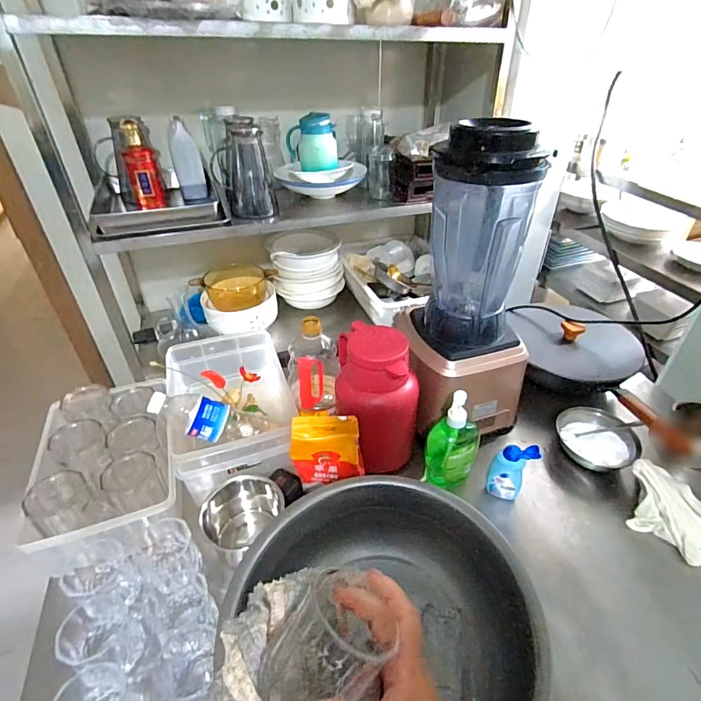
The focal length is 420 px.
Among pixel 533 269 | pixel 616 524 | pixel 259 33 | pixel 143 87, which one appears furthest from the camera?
pixel 533 269

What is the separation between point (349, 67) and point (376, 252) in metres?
0.647

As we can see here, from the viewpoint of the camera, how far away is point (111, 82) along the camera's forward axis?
1262 mm

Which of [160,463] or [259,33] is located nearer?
[160,463]

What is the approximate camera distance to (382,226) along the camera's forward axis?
67.18 inches

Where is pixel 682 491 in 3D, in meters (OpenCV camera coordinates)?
(0.549, 0.231, 0.662)

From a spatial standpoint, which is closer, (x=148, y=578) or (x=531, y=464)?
(x=148, y=578)

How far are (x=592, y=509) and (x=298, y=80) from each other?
1.532 meters

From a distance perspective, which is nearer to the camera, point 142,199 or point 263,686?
point 263,686

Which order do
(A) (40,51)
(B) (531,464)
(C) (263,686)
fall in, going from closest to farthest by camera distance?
(C) (263,686) → (B) (531,464) → (A) (40,51)

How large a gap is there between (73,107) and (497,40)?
3.991 feet

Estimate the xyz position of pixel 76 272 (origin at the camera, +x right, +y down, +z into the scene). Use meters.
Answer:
(-0.946, -0.275, 1.500)

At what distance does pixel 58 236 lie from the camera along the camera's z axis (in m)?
1.437

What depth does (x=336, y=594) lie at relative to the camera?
0.330 meters

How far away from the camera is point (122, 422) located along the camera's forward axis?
69.5 cm

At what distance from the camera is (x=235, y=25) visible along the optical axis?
0.911 meters

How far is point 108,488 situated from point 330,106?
1.404 metres

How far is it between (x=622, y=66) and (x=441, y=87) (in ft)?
1.997

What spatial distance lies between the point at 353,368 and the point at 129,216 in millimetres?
823

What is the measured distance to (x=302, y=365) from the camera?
710 mm

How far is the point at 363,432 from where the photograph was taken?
0.717 meters

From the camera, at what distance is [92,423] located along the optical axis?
0.702m

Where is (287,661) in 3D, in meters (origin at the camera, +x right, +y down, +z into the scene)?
(-0.042, 0.217, 0.300)
